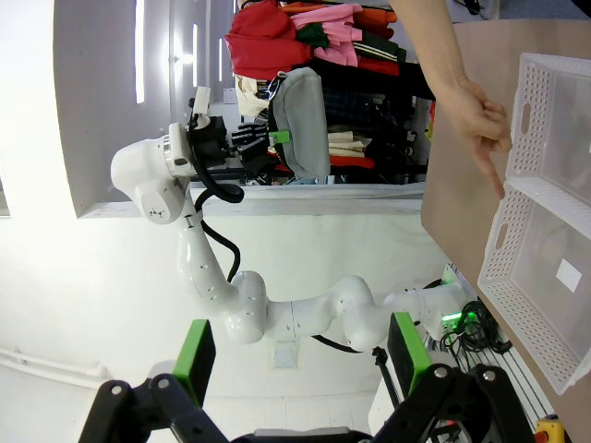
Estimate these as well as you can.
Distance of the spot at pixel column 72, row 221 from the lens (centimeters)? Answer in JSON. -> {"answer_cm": 184.1}
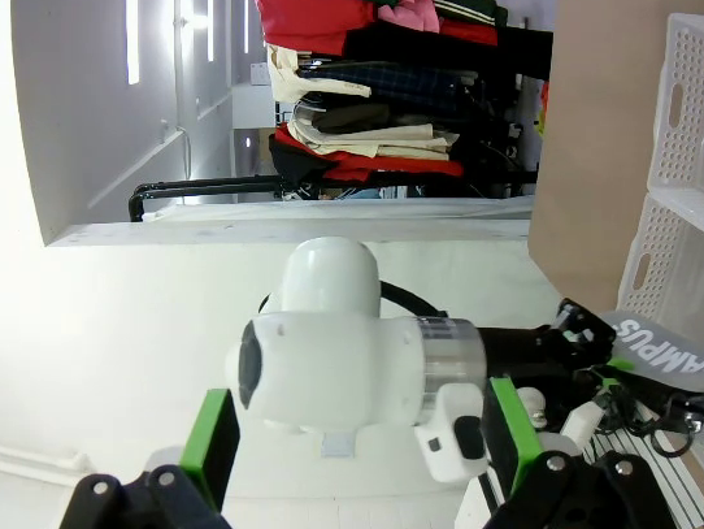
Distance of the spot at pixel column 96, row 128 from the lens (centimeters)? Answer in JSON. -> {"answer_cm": 231.9}
